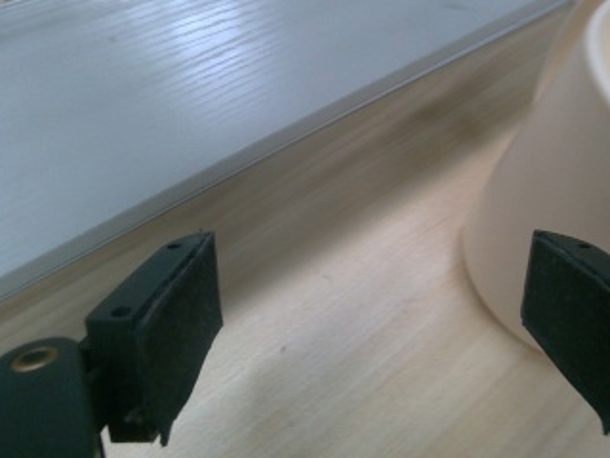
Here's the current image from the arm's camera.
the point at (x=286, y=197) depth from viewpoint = 17.8 cm.
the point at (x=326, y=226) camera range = 17.1 cm.
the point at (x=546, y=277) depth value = 8.4 cm.
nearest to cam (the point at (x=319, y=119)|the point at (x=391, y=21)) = The point at (x=319, y=119).
